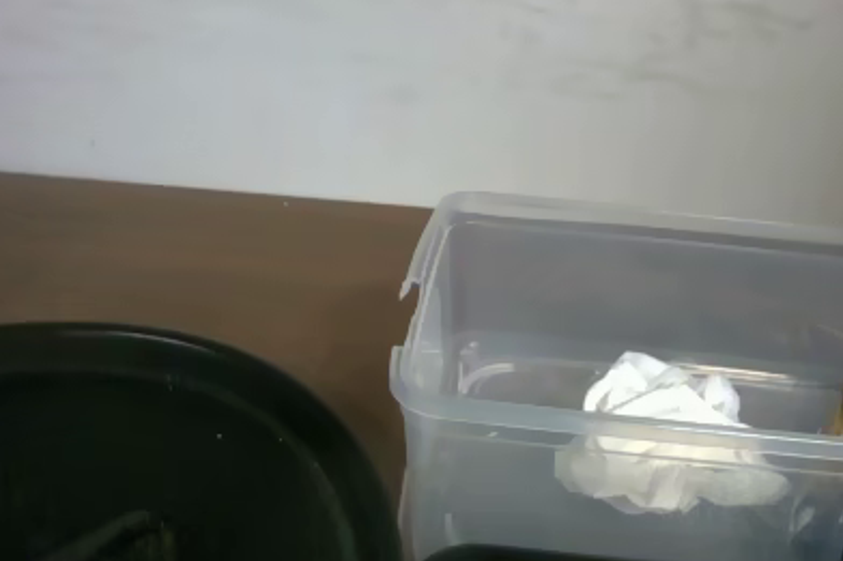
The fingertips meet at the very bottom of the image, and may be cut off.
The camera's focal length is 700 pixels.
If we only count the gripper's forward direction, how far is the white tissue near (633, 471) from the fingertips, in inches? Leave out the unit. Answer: 4.5
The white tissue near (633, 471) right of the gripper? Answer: yes
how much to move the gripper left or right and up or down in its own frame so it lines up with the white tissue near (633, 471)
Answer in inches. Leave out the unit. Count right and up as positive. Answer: 1.7, -3.1
